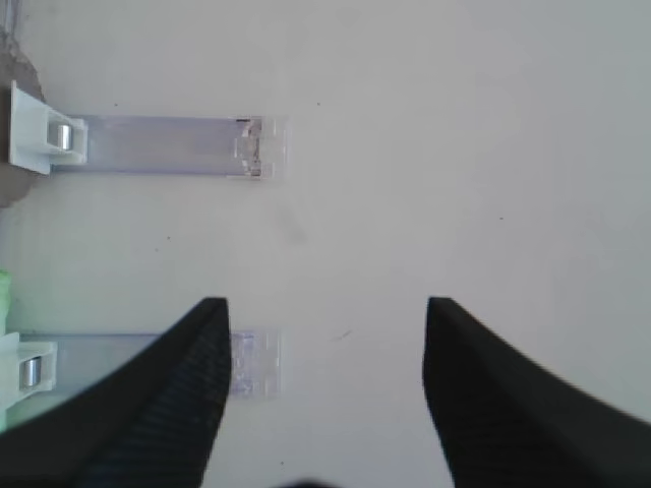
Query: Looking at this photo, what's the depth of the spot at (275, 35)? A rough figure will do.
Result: 0.30 m
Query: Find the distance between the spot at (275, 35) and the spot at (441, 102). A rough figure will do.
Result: 0.11 m
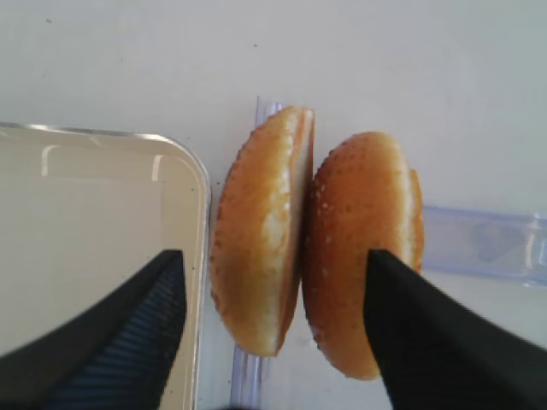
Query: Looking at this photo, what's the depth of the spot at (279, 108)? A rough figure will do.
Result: 0.22 m
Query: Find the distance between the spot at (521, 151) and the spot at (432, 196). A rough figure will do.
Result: 0.05 m
